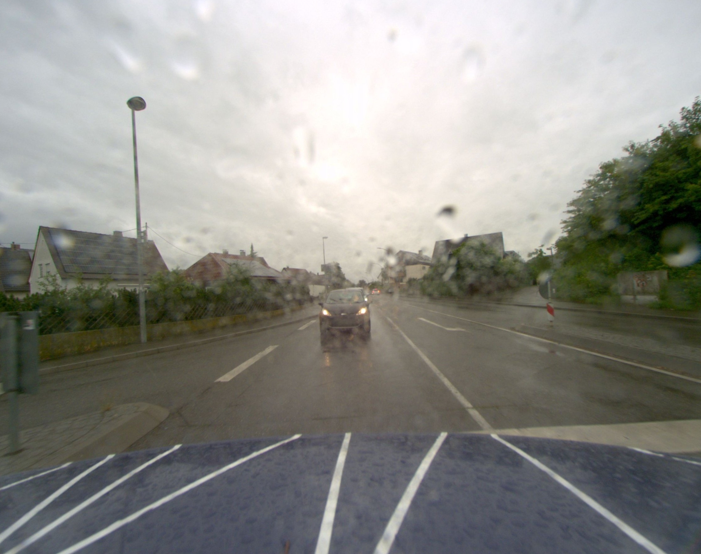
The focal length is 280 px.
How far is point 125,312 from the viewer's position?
9573 mm

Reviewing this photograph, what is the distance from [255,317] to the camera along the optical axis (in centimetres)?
1367

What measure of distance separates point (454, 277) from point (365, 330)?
2301cm

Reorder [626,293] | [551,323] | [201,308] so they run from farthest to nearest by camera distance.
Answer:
1. [626,293]
2. [201,308]
3. [551,323]

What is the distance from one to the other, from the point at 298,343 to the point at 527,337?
6625 millimetres

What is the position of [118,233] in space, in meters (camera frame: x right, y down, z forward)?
(-25.23, -4.62, 31.00)

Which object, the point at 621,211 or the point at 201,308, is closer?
the point at 201,308

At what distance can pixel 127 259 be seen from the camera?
29.5m

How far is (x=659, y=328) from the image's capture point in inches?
351

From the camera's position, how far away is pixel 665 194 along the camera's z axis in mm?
13859

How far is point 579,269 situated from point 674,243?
5528 mm

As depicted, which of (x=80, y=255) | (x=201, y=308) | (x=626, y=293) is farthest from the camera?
(x=80, y=255)

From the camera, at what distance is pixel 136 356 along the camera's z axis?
790 cm

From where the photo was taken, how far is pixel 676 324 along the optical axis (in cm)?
943

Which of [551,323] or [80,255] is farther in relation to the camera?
[80,255]

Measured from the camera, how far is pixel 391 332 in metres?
9.81

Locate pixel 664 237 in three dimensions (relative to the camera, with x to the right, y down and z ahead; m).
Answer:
(15.89, -1.96, 14.54)

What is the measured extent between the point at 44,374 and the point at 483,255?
28.6 meters

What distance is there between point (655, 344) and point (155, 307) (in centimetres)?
1477

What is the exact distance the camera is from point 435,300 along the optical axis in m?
28.7

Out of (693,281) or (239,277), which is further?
(239,277)

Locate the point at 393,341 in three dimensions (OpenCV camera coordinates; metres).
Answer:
(1.25, 1.89, 8.20)

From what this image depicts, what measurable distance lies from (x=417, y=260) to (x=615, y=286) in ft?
195
